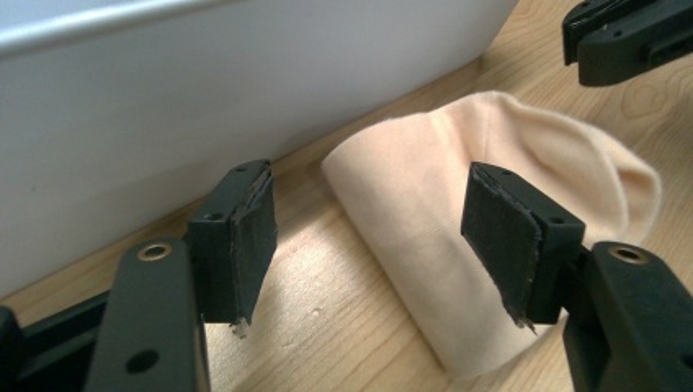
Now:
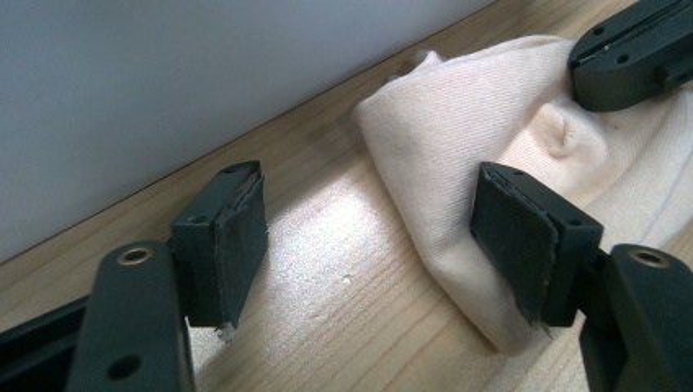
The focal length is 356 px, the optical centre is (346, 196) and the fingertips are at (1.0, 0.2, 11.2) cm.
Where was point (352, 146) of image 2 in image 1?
[324, 195]
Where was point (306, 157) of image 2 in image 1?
[280, 207]
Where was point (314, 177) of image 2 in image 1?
[289, 223]
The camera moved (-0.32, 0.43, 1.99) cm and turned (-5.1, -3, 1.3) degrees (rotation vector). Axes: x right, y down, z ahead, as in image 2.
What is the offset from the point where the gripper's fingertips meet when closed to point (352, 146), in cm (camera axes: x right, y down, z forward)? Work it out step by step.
Match in image 1: (324, 195)
Lens distortion: small
With the camera's turn undone = (324, 195) rotated by (5.1, 3, -1.3) degrees = (342, 164)
Parallax in y = 164 - 146 = 18 px
Pixels from centre = 164 - 196 = -32 px
Depth = (focal length * move down - pixels from centre * move ahead) / parallax = (356 * 0.43 - (-32) * 1.99) / 18 = (153.08 - (-63.68)) / 18 = 216.76 / 18 = 12.0 cm
Right of the camera = (x - centre x) * depth / focal length = (352 - 346) * 12.0 / 356 = 0.2 cm
Down from the camera = (y - centre y) * depth / focal length = (146 - 196) * 12.0 / 356 = -1.7 cm
From the fingertips = (right, down, depth) - fingertips = (0.2, -1.7, 12.0) - (1.0, 0.2, 11.2) = (-0.8, -1.9, 0.8) cm
Between the fingers? maybe
